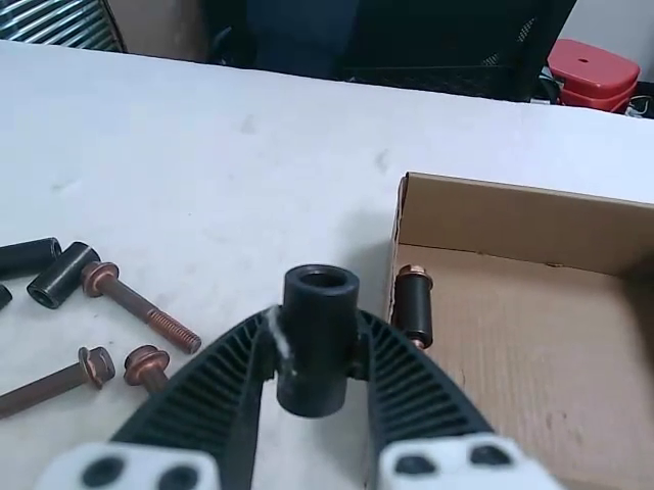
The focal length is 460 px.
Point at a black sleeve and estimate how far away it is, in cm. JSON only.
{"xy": [318, 292], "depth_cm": 11.3}
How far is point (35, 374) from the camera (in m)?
0.241
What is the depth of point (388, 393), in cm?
9.6
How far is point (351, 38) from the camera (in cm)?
59.4
